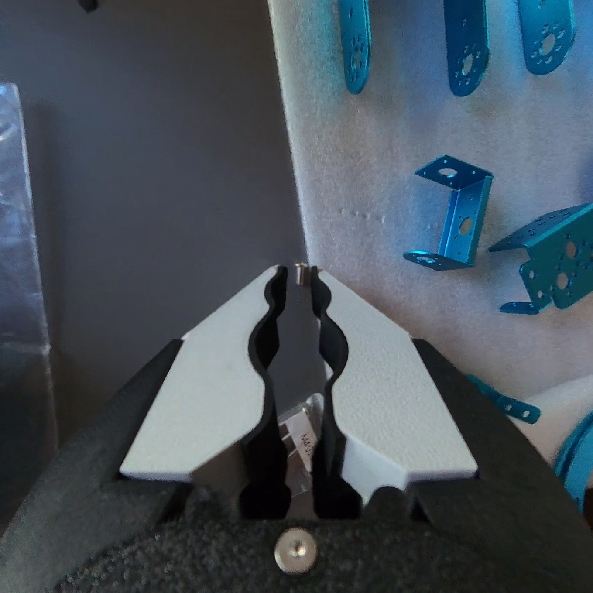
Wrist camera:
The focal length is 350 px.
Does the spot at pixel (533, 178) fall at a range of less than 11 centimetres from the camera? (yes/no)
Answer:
No
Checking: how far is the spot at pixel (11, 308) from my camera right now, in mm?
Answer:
The depth is 140 millimetres.
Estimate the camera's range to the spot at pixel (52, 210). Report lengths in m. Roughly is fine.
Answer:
About 0.14 metres from the camera.
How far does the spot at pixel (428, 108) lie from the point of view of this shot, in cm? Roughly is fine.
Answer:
Around 17 centimetres.
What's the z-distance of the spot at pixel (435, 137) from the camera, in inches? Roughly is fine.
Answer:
Approximately 7 inches.
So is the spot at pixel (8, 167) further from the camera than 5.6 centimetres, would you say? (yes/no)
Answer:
Yes
